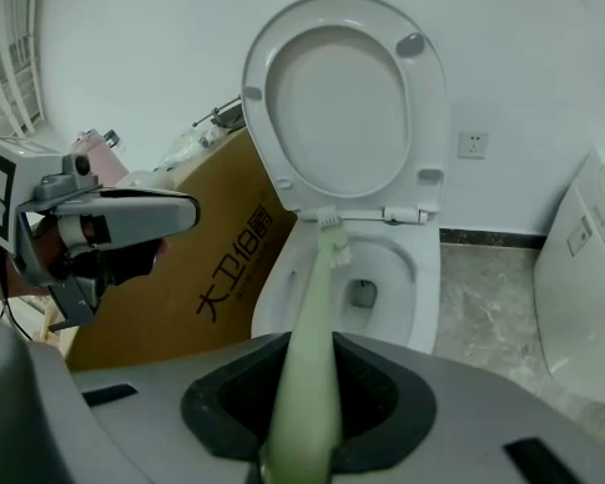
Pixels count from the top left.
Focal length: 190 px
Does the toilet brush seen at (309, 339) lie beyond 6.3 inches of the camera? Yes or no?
No.
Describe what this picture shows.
A gripper holds a pale green brush over an open white toilet, with a large cardboard box leaning to the left and another gripper-like device at the left edge.
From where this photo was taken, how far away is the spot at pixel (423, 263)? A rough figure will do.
13 inches.
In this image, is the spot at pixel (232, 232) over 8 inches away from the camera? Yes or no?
Yes.
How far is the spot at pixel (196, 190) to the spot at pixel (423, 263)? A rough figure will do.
19 inches.
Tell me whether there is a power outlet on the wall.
Yes, there is an outlet on the wall.
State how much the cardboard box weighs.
I can't tell the box's weight from the photo.
